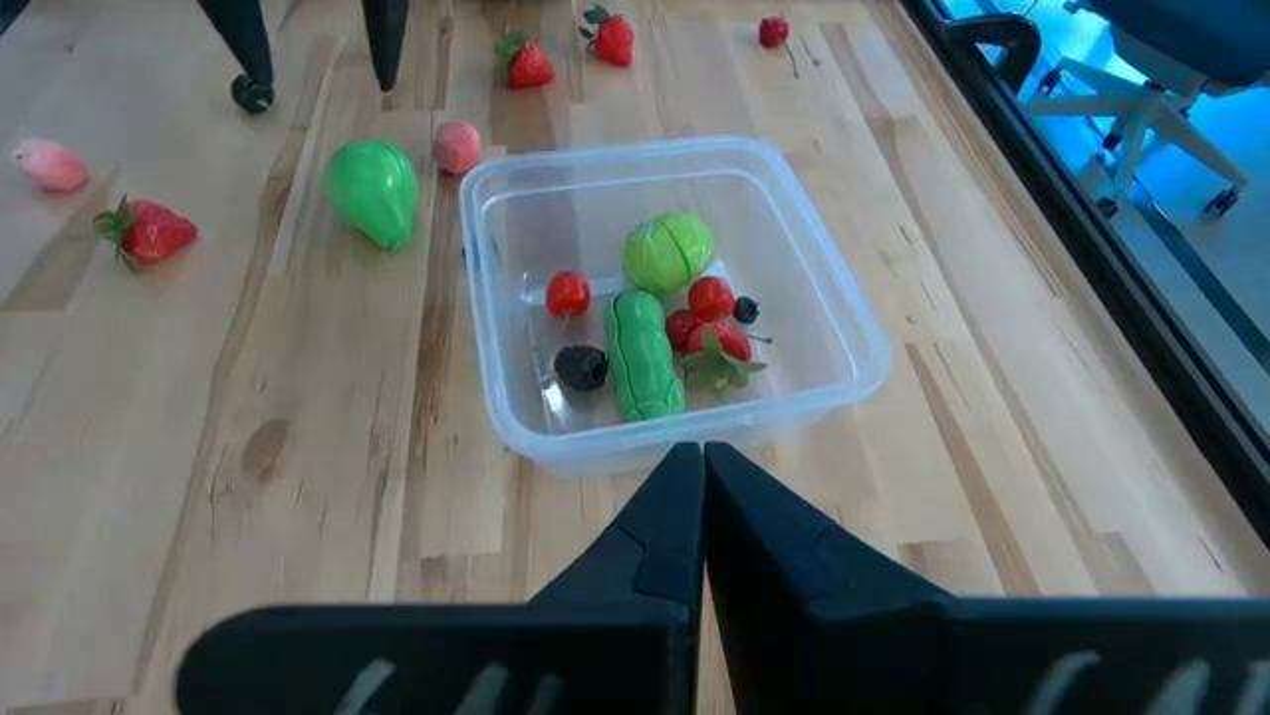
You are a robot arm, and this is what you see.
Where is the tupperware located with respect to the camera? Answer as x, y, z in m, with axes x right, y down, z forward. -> 0.091, -0.028, 0.296
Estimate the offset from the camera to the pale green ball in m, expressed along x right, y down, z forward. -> 0.012, -0.057, 0.340
